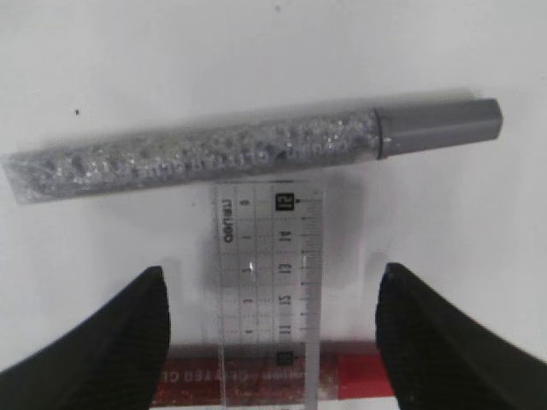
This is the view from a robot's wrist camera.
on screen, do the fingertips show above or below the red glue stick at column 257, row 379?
Above

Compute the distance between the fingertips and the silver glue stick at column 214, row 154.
Around 4.0 centimetres

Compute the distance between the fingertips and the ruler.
Around 0.8 centimetres

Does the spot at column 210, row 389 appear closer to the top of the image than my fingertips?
No

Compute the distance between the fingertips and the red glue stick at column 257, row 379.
Around 3.6 centimetres

